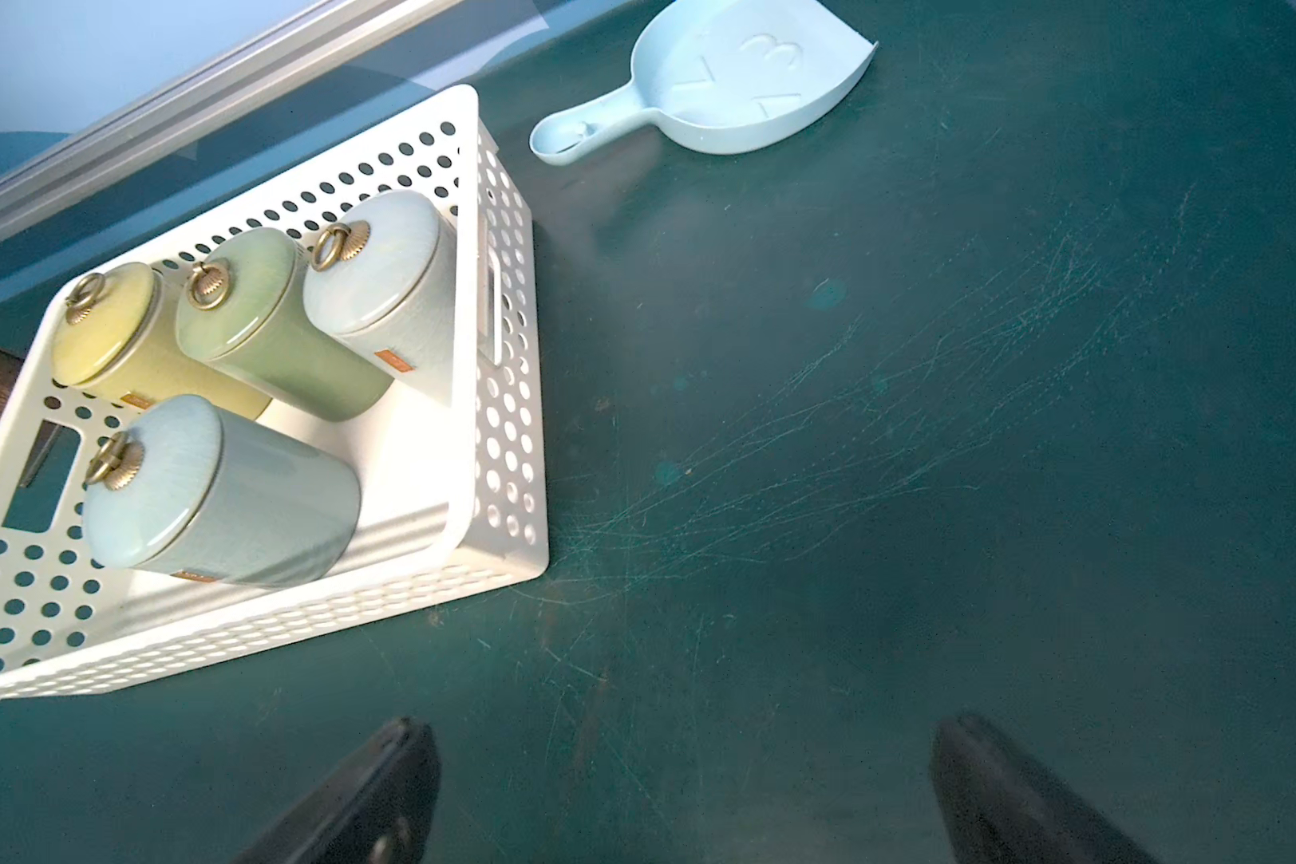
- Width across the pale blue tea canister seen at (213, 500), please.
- around 8.0 cm
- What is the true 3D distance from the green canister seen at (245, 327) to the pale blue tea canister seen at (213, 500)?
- around 8.9 cm
